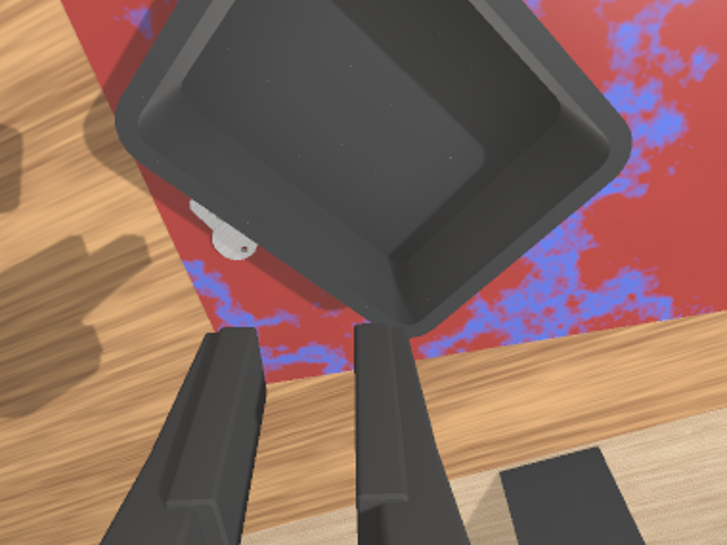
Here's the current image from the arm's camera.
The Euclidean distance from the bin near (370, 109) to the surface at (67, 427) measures 11.8 inches.
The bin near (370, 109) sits 9.5 inches from the camera.
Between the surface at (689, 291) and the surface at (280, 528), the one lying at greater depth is the surface at (280, 528).
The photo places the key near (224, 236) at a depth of 10.8 inches.
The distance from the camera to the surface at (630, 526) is 46.0 inches.
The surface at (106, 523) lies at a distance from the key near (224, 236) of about 11.8 inches.
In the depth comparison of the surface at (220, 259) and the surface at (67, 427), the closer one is the surface at (220, 259).
